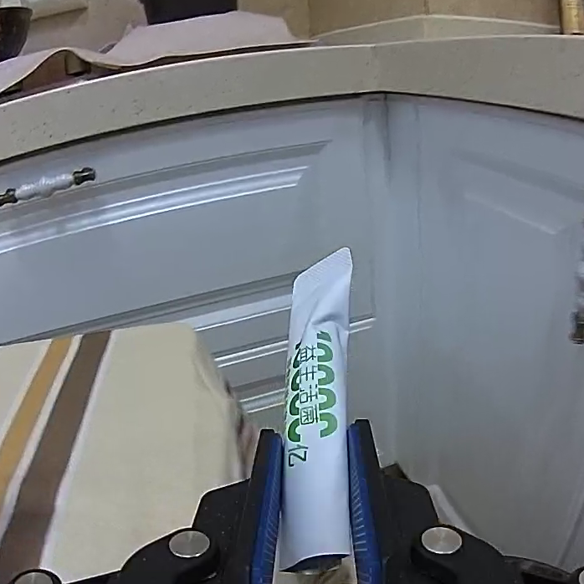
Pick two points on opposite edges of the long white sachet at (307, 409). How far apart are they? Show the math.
Actual span: about 1.6 cm
Endpoints: (283, 409), (346, 409)
Apparent span = 346 - 283 = 63 px
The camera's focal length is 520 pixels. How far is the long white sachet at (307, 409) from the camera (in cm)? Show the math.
Depth = focal length * actual span / apparent span = 520 * 1.6 / 63 = 13.2 cm
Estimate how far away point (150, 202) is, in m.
0.571
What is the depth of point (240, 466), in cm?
31.0
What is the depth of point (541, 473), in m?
0.492
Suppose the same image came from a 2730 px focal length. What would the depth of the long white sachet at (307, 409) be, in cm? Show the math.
Depth = focal length * actual span / apparent span = 2730 * 1.6 / 63 = 69.3 cm
